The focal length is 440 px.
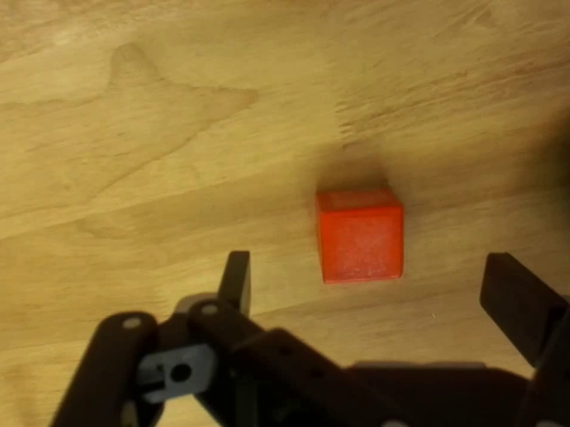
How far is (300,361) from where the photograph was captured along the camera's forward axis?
0.088 meters

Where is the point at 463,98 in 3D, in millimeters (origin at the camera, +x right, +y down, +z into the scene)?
(82, -53, 201)

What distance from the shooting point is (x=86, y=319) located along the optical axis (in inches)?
9.55

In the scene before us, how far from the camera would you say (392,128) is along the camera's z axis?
0.675 ft

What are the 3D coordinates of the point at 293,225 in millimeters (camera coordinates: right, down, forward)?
(4, 6, 223)

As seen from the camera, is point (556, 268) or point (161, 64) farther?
point (556, 268)

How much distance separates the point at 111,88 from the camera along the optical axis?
19.8cm

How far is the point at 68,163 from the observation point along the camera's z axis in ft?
0.692

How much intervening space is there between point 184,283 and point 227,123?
91 millimetres

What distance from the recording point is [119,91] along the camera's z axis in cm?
19.9

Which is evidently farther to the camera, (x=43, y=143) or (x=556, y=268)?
(x=556, y=268)

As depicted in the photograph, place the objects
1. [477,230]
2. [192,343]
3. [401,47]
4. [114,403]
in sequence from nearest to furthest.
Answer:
[114,403] → [192,343] → [401,47] → [477,230]

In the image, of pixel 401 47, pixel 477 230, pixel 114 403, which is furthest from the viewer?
pixel 477 230

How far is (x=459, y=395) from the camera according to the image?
8.7 centimetres

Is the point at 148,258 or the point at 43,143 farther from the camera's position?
the point at 148,258

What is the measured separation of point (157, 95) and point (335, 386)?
0.533 feet

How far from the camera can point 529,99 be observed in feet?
0.660

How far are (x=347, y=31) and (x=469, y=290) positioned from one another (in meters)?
0.150

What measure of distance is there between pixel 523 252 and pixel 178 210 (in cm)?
18.1

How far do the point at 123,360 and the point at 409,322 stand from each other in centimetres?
18.7

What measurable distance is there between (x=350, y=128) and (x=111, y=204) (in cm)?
12.4

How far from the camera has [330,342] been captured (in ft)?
0.818

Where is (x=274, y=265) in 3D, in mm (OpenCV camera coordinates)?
(-6, 28, 231)
